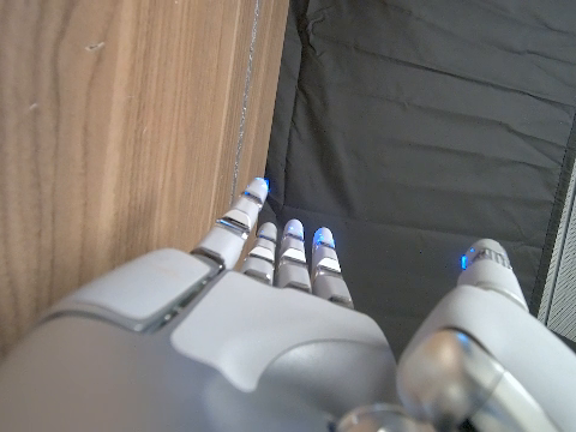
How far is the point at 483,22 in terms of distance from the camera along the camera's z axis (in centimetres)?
61.3

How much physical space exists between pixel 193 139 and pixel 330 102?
46.9cm

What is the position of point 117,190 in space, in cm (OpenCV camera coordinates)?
(-9.9, -1.4, 17.4)

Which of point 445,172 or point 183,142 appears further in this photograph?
point 445,172

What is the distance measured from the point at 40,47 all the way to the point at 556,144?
3.104ft

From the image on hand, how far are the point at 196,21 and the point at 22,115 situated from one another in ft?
0.537

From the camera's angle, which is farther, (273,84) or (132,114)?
(273,84)

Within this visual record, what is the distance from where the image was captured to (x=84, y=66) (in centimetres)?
14.1

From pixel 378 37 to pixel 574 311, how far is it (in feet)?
4.746

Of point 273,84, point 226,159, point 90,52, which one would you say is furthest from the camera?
point 273,84

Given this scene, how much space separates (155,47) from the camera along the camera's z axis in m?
0.189

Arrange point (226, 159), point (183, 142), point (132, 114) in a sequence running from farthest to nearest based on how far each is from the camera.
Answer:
point (226, 159) → point (183, 142) → point (132, 114)

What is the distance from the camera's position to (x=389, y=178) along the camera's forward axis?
64.8 centimetres

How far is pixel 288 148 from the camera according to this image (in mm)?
663

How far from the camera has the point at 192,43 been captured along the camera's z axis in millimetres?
235

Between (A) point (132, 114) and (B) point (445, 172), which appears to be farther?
(B) point (445, 172)

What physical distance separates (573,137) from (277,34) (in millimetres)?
782

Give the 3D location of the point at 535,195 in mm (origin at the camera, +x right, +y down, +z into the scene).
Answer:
(658, -52, 626)

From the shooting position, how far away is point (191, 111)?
0.251 meters

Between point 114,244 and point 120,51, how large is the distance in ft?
0.333

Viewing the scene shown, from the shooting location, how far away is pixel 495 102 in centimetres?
62.0

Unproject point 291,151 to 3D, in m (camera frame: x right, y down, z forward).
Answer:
(0.012, -0.144, 0.663)

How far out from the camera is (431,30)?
2.041 feet
